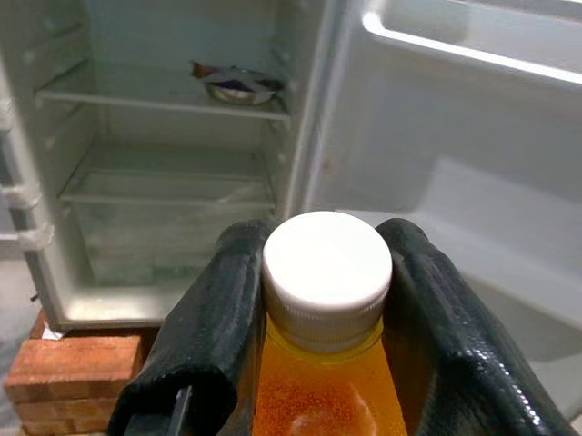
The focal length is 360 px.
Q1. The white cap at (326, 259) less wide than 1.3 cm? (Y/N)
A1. N

